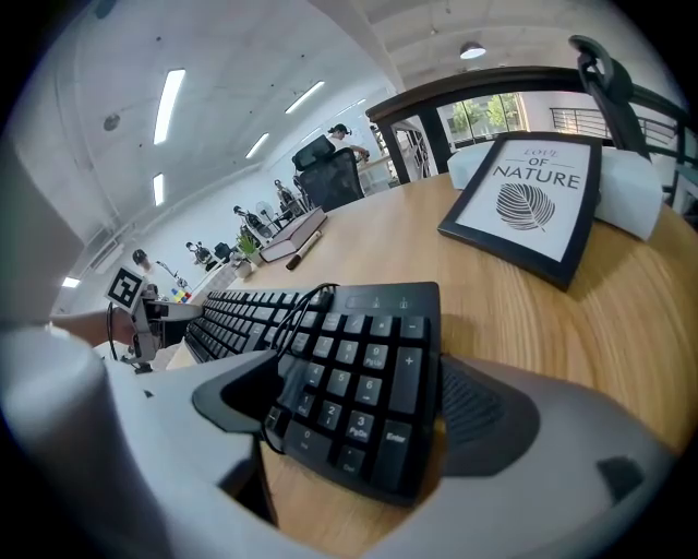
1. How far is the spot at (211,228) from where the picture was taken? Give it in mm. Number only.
3915
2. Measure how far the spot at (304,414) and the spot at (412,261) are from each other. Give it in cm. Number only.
17.6
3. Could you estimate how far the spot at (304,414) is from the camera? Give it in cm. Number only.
8.1
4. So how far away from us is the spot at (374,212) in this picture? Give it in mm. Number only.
374
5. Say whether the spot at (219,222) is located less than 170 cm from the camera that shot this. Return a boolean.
false
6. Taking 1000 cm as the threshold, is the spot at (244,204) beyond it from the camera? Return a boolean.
false
